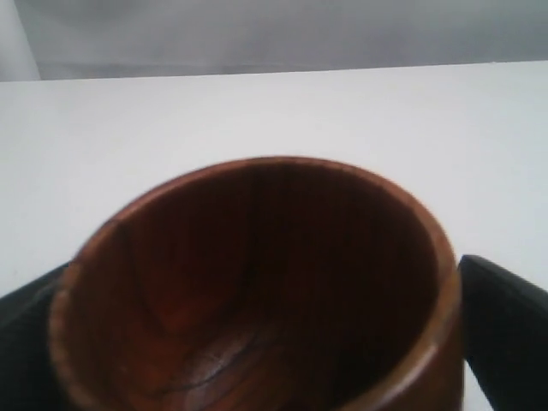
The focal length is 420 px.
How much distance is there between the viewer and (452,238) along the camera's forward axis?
0.186 m

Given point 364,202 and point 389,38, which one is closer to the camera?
point 364,202

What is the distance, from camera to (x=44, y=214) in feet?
0.760

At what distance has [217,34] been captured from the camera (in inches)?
20.29

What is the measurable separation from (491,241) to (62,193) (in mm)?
227

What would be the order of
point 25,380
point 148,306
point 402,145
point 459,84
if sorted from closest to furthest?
point 25,380, point 148,306, point 402,145, point 459,84

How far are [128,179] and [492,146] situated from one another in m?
0.213

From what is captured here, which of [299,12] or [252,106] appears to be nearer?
[252,106]

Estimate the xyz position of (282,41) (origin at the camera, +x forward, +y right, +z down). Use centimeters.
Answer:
(49.1, 1.0, -17.1)

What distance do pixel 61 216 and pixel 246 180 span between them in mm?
171

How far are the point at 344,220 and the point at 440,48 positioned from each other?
0.403 m

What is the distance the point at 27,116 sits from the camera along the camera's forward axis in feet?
1.162

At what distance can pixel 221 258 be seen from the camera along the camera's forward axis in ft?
0.345

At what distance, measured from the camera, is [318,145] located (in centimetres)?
26.6

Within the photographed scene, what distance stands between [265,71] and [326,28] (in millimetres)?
93

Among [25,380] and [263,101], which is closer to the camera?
[25,380]

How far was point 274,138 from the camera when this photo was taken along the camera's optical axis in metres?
0.281

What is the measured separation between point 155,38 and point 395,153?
1.336 feet

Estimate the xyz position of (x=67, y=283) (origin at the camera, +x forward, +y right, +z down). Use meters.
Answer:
(0.071, -0.034, 0.016)

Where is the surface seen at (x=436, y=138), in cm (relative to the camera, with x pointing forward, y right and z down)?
(25.8, 9.9, -3.1)

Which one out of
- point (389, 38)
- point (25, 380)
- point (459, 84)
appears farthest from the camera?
point (389, 38)

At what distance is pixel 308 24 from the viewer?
0.469 metres

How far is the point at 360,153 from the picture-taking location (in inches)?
9.96
